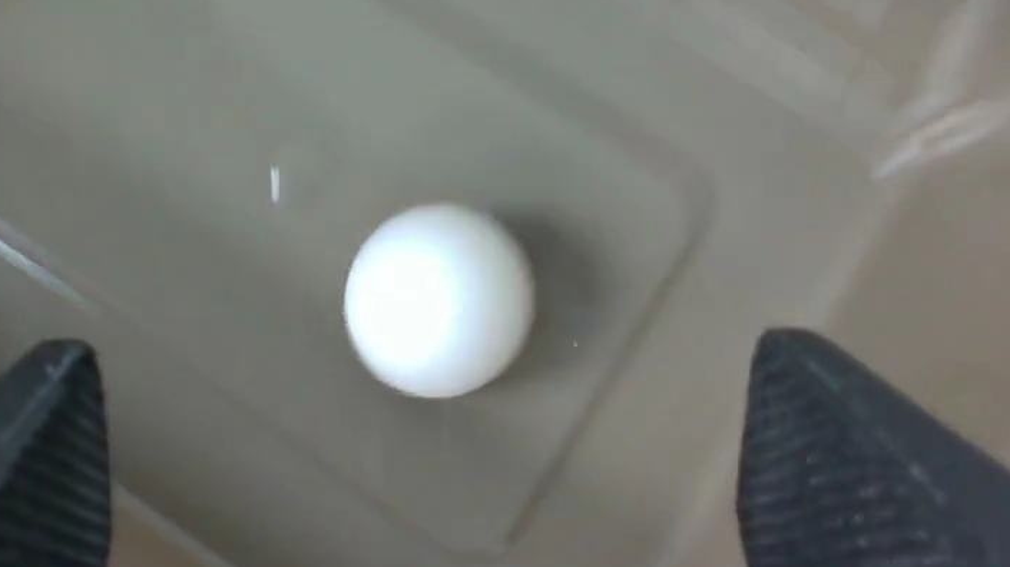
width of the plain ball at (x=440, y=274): 0.036 m.
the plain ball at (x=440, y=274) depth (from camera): 0.241 m.
